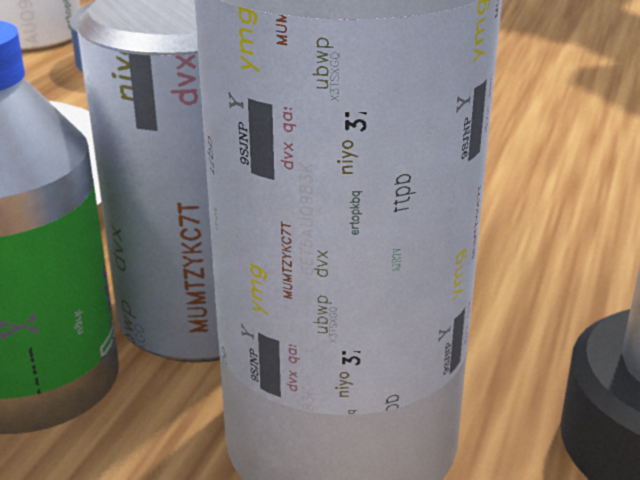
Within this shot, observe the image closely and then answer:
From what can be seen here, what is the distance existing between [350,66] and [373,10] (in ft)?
0.043

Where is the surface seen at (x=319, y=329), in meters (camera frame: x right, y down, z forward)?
(0.000, 0.023, 0.243)

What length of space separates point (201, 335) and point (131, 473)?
56 mm

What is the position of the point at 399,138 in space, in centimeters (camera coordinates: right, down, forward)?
(1.8, -2.3, 21.6)

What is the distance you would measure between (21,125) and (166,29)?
0.051 metres

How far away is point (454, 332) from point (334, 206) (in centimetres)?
6.0

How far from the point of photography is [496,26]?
22.6 centimetres

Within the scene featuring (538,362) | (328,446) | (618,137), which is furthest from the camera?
(618,137)

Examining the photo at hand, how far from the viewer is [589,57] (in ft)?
2.015

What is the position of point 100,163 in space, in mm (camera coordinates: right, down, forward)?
(-73, -25, 312)

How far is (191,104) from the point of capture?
0.286m

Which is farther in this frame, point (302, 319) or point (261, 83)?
point (302, 319)

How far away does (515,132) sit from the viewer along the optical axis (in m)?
0.513

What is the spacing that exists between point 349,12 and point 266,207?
5.4cm

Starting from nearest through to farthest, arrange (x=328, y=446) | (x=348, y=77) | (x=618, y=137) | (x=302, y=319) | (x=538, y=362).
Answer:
(x=348, y=77), (x=302, y=319), (x=328, y=446), (x=538, y=362), (x=618, y=137)

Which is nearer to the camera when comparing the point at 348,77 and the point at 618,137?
the point at 348,77

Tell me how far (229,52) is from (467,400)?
6.34 inches

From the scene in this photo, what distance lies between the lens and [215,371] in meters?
0.336

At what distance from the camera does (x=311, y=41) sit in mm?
204

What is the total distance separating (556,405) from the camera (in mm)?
320

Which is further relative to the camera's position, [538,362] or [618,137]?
[618,137]

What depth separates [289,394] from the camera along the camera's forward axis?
25.7cm

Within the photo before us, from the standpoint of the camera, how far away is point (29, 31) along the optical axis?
612 mm
